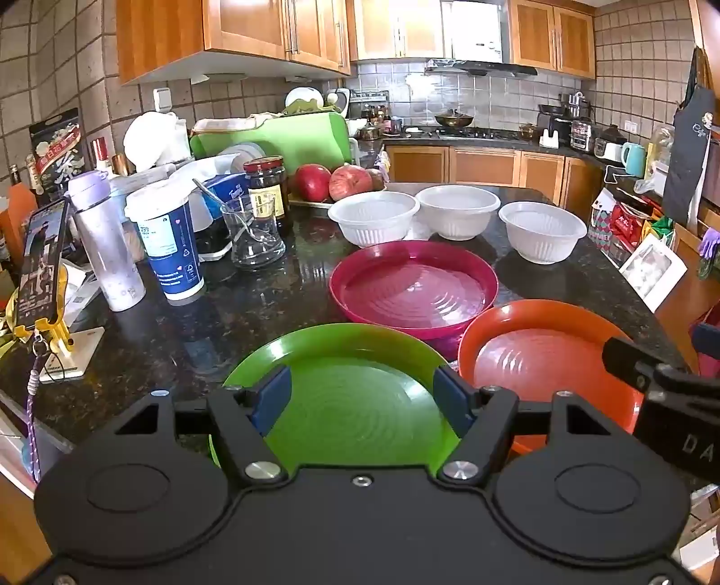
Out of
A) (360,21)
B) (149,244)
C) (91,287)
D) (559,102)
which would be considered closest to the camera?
(149,244)

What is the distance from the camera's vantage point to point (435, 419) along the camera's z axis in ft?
0.750

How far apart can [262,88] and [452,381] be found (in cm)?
202.0

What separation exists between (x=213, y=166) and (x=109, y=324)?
1.043 ft

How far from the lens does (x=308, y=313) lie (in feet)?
1.185

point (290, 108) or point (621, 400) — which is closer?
point (621, 400)

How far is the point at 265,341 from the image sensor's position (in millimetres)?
325

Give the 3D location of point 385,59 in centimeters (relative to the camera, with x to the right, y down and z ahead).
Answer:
(18.2, -197.5, 233.5)

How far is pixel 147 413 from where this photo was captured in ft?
0.252

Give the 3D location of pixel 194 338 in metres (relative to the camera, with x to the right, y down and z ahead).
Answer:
(-0.185, 0.049, 0.333)

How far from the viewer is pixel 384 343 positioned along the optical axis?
27.6cm

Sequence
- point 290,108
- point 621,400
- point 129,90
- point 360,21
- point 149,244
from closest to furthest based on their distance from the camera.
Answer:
point 621,400, point 149,244, point 129,90, point 290,108, point 360,21

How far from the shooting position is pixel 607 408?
8.38 inches

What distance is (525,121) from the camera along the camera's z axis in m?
2.614

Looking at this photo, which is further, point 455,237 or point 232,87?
point 232,87

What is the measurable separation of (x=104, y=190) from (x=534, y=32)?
3094mm

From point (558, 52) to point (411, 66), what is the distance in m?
1.351

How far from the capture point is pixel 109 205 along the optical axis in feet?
1.094

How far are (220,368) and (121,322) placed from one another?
0.672 ft

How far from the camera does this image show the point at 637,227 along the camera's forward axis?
1.513m

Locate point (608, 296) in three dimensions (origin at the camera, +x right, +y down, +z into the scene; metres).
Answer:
(0.307, 0.004, 0.342)

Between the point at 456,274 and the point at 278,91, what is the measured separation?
2006mm

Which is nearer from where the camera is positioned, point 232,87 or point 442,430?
point 442,430
